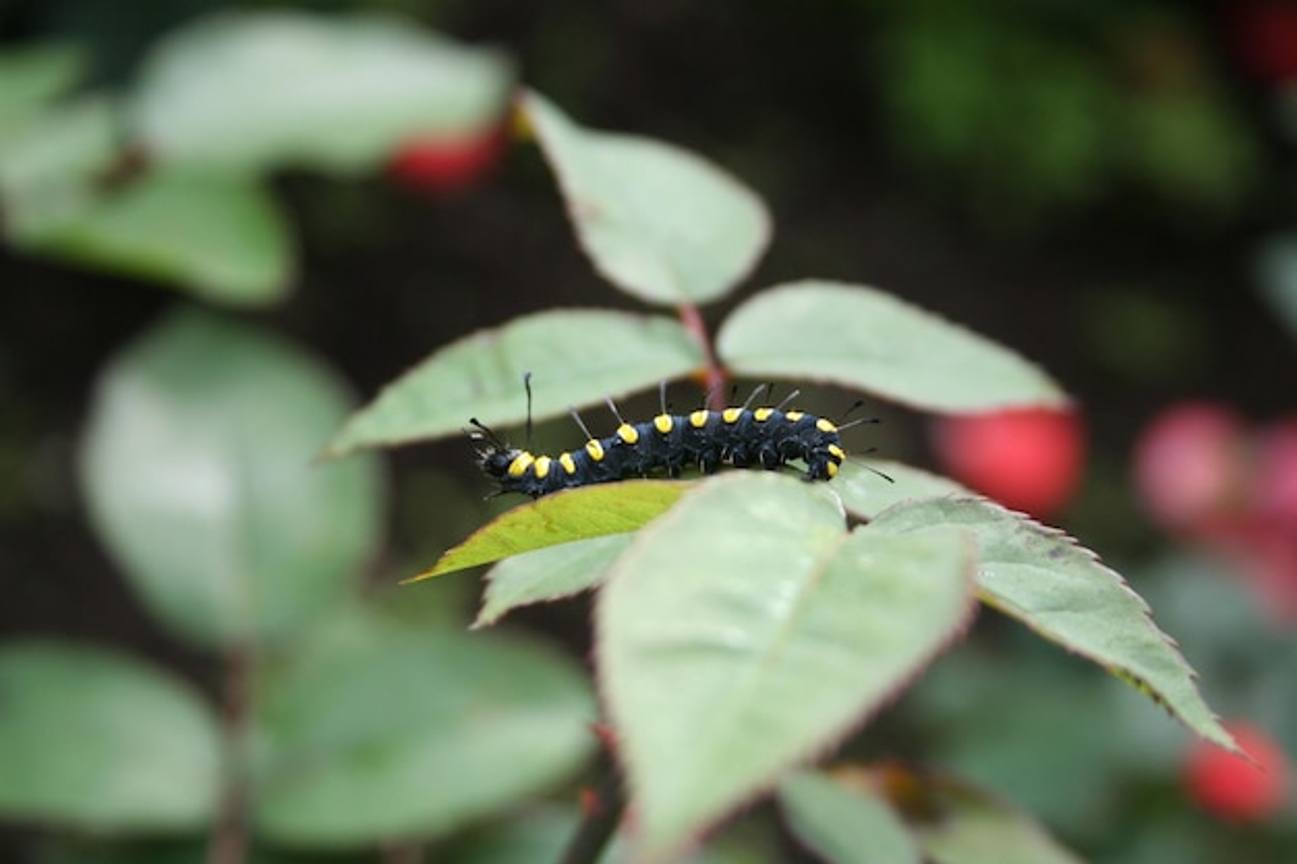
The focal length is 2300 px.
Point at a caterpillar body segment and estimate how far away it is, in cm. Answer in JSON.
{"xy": [668, 450], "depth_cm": 21.2}
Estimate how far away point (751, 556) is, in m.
0.162
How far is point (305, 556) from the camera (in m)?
0.288
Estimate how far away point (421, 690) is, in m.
0.284
